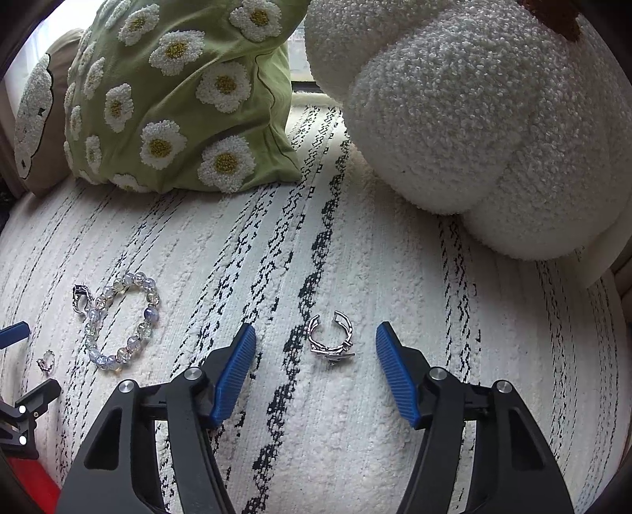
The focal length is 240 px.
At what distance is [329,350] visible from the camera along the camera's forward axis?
0.393 ft

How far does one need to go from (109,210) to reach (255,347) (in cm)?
23.0

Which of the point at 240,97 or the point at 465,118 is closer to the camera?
the point at 465,118

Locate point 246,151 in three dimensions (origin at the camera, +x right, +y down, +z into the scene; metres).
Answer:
(-0.055, -0.091, 0.178)

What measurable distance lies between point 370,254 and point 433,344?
0.070m

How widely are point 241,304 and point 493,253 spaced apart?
188 millimetres

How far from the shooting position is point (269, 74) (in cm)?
19.1

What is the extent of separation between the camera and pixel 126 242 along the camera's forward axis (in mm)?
166

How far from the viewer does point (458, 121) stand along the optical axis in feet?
0.291

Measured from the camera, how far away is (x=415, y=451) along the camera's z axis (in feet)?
0.292

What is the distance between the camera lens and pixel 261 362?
119 millimetres

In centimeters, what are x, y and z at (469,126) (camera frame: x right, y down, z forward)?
(7.5, -6.6, 8.6)

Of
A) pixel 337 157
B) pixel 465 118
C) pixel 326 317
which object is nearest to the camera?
pixel 465 118

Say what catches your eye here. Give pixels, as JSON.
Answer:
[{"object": "open-band ring", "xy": [331, 336]}]

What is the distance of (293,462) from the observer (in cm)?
8.9

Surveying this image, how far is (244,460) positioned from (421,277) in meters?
0.148

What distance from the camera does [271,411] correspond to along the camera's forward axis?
0.343 feet

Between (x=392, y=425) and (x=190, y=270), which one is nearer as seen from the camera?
(x=392, y=425)
